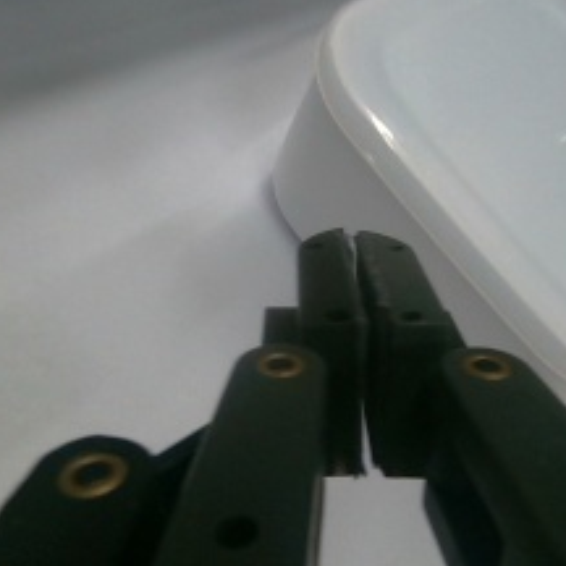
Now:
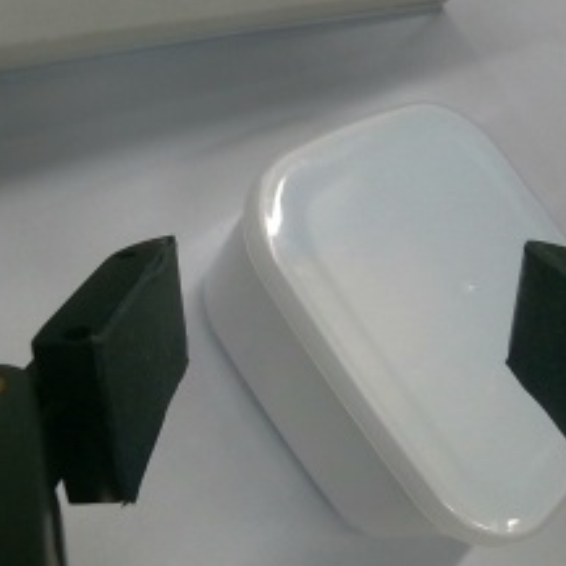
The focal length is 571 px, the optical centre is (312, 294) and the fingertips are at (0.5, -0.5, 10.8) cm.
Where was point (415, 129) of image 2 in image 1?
out of view
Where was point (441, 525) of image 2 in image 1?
out of view
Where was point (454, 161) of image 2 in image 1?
[527, 14]
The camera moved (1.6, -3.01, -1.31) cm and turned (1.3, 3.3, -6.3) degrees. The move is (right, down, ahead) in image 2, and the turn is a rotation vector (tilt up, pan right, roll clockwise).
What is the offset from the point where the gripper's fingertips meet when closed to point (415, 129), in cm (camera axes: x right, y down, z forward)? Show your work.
Same point in image 1: out of view, so can't triangulate
Estimated depth ~ 18.9 cm
Right of the camera = (x - centre x) * depth / focal length = (415 - 312) * 18.9 / 571 = 3.4 cm
Down from the camera = (y - centre y) * depth / focal length = (129 - 294) * 18.9 / 571 = -5.5 cm
Offset = (right, down, depth) - fingertips = (3.4, -5.5, 18.9) - (0.5, -0.5, 10.8) = (2.9, -5.0, 8.1) cm
Would closing now pinch that exact spot? no
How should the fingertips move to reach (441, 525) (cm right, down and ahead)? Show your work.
Same point in image 1: out of view, so can't triangulate
Estimated depth ~ 14.1 cm
Right of the camera = (x - centre x) * depth / focal length = (441 - 312) * 14.1 / 571 = 3.2 cm
Down from the camera = (y - centre y) * depth / focal length = (525 - 294) * 14.1 / 571 = 5.7 cm
Offset = (right, down, depth) - fingertips = (3.2, 5.7, 14.1) - (0.5, -0.5, 10.8) = (2.7, 6.2, 3.3) cm
Would closing now pinch that exact spot? no
